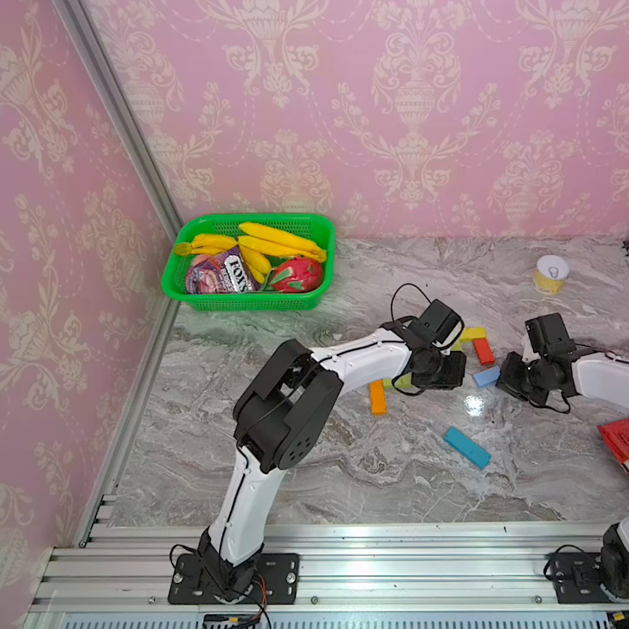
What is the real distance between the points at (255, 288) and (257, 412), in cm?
59.7
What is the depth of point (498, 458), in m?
0.88
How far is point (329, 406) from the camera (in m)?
0.55
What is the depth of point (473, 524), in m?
0.82
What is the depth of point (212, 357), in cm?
102.1
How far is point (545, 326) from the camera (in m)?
0.79
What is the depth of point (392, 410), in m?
0.94
